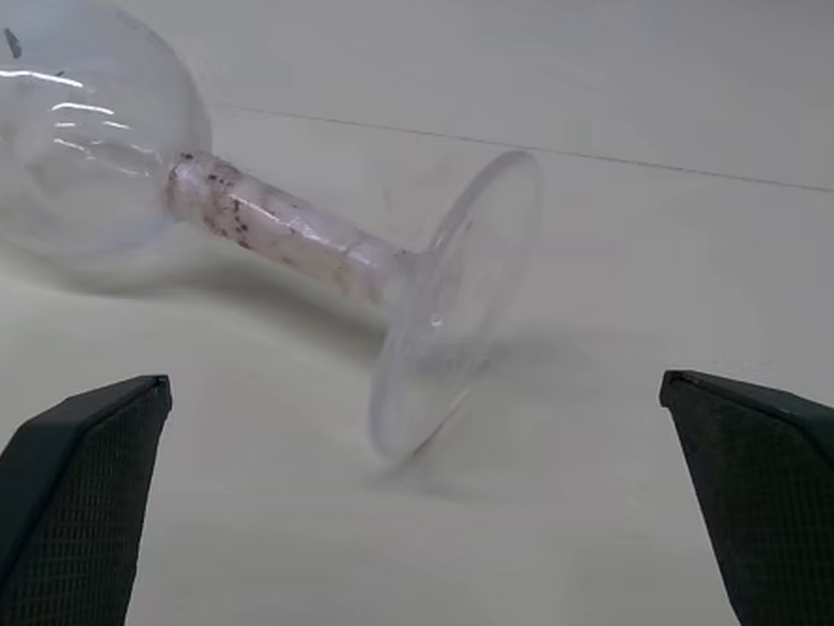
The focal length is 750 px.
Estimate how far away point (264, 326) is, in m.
0.200
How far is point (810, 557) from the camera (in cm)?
7.2
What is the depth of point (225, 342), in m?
0.194
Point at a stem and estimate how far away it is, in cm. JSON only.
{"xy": [210, 193], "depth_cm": 18.0}
